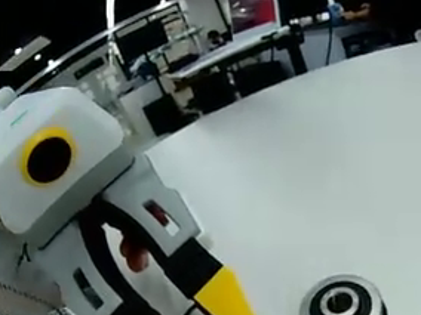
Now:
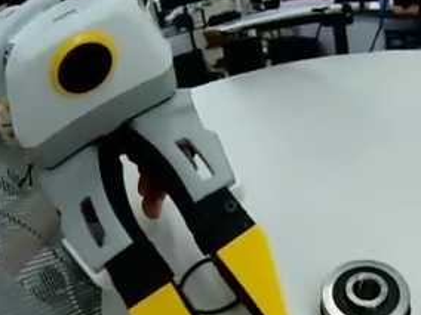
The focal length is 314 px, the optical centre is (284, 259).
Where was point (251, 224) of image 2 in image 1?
[219, 266]
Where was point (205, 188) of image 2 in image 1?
[174, 242]
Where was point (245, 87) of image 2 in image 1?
[210, 131]
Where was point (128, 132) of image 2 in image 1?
[101, 203]
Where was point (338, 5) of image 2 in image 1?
[285, 27]
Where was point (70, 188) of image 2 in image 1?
[62, 262]
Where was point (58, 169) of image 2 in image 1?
[49, 246]
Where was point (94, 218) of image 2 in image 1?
[86, 284]
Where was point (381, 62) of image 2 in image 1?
[336, 75]
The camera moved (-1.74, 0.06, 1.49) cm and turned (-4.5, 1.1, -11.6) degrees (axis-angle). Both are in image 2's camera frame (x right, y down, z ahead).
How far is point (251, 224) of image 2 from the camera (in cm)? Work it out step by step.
Same point in image 1: (219, 266)
Lens distortion: small
Corrected for the turn = (219, 266) rotated by (4.5, -1.1, 11.6) degrees = (215, 228)
Shift in x = 215 - 251 = -36 px
Pixels from centre = 215 - 284 = -69 px
Depth = (focal length * move right - pixels from centre * move ahead) / shift = (314 * (-1.74) - (-69) * 1.49) / (-36) = (-546.36 - (-102.81)) / (-36) = -443.55 / (-36) = 12.3 cm
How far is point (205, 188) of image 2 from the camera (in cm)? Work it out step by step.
Same point in image 1: (174, 242)
Lens distortion: too large to triangulate
Depth ~ 12.8 cm
